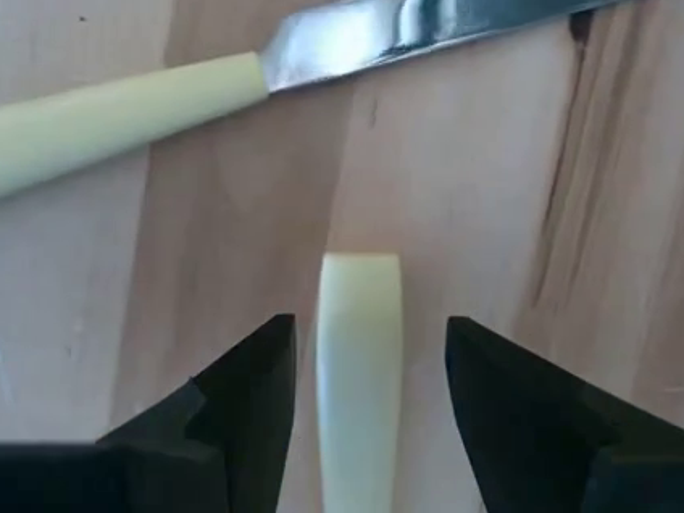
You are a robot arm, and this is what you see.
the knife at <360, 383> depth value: 5.0 inches
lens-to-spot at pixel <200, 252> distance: 4.9 inches
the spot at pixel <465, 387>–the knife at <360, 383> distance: 1.4 inches
